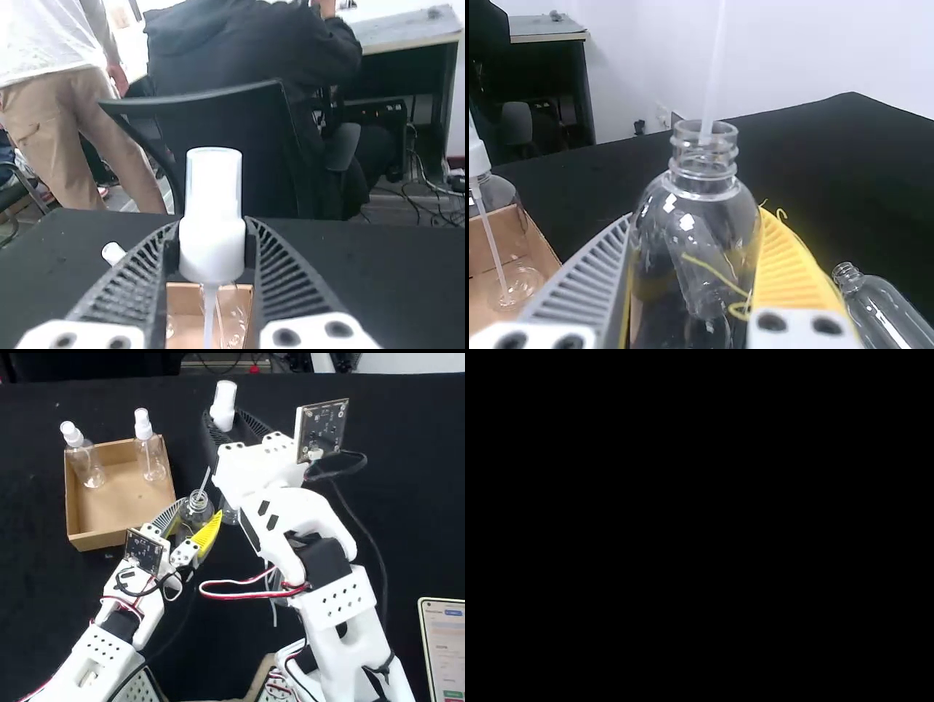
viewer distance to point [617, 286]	0.090 m.
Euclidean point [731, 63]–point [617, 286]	0.963 m.
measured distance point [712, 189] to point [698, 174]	0.006 m.
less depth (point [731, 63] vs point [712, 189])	Point [712, 189].
